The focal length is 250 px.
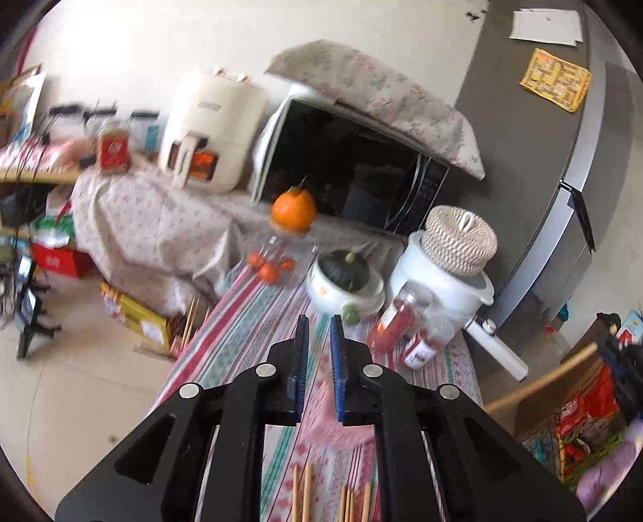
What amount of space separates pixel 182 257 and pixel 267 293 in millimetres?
261

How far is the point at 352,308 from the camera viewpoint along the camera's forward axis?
431 millimetres

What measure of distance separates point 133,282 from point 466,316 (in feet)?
2.776

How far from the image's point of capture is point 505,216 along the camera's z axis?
22.11 inches

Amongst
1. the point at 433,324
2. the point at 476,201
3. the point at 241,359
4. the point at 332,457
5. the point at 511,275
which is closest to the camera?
the point at 332,457

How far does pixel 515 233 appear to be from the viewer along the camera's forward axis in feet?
1.737

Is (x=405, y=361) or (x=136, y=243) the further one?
(x=136, y=243)

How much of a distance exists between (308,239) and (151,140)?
1.823 feet

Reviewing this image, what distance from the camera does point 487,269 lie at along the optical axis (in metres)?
0.609

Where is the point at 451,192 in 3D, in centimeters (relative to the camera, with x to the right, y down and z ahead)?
(46.0, -24.7, 76.9)

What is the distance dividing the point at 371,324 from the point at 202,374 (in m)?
0.350

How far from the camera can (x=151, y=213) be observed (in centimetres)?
46.8

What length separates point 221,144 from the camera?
1.612 feet

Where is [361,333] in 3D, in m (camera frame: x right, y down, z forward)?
(0.081, 0.144, 0.487)

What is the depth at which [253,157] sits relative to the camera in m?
0.569

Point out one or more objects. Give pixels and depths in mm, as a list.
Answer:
- pink holder (330, 425): 228 mm

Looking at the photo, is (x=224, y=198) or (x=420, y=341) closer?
(x=420, y=341)

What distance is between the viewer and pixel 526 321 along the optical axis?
0.614 m
